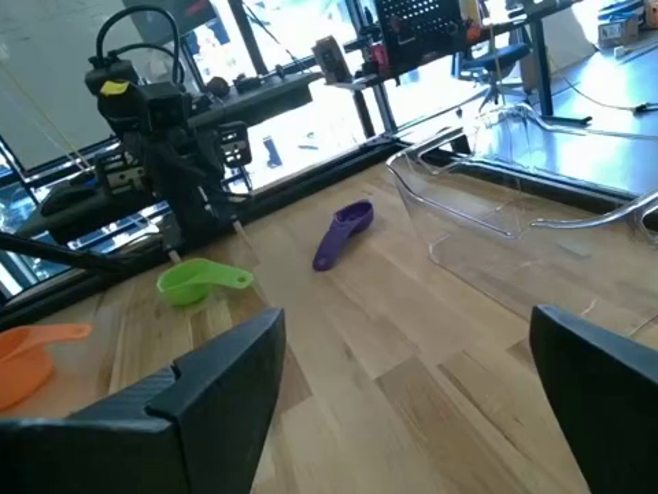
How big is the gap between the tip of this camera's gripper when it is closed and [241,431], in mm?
47

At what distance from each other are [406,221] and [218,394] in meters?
0.501

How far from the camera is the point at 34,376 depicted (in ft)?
1.679

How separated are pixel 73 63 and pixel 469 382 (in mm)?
3556

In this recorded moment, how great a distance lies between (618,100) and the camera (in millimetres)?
2747

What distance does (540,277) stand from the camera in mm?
365

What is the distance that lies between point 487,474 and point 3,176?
3.945 meters

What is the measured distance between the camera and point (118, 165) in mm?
563

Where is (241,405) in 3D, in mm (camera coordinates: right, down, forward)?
(-15, 28, 80)

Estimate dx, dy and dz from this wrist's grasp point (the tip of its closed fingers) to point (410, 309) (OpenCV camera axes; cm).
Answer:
(5.3, 3.7, 29.0)

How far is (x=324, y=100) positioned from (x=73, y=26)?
1.675m

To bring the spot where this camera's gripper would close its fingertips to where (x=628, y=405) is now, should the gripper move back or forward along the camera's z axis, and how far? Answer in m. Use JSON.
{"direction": "back", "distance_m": 0.040}

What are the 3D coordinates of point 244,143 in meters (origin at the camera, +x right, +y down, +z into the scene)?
(-0.109, -0.136, 0.598)

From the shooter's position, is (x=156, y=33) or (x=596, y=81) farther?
(x=596, y=81)

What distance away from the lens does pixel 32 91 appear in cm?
309.3

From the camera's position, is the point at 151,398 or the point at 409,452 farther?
the point at 409,452

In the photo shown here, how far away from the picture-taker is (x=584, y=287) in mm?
336

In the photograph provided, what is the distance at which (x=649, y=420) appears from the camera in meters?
0.063

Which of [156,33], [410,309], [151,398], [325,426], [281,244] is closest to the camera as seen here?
[151,398]

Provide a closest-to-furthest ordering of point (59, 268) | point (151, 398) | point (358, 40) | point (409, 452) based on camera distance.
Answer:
point (151, 398)
point (409, 452)
point (59, 268)
point (358, 40)

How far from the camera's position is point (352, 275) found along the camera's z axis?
485 millimetres

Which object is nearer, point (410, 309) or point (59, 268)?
point (410, 309)

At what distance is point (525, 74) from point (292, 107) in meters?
2.869

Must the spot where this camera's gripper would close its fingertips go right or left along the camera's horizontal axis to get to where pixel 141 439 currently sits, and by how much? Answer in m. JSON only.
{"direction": "left", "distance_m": 0.042}

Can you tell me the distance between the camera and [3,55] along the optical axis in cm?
300.2

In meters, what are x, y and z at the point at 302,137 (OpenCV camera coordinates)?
(-0.185, -0.786, 3.250)

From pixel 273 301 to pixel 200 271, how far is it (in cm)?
12.6
